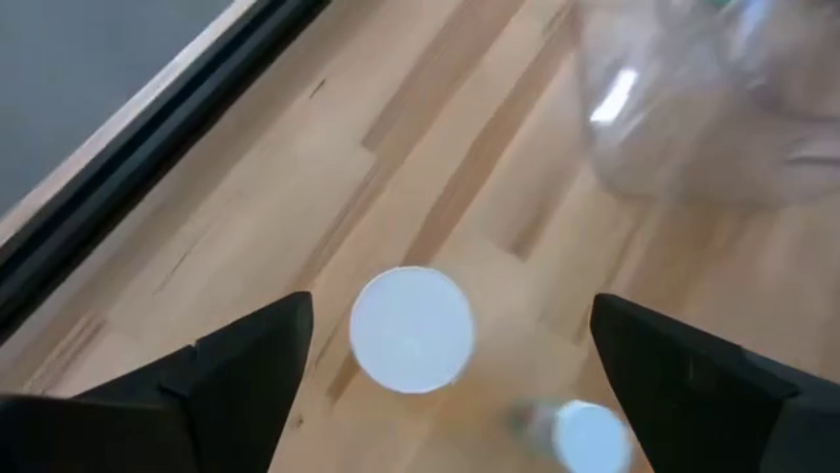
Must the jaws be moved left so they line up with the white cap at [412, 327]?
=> yes
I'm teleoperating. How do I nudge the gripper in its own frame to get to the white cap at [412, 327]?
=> left by 14 mm / down by 24 mm / forward by 33 mm
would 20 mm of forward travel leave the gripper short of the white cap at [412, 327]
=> yes
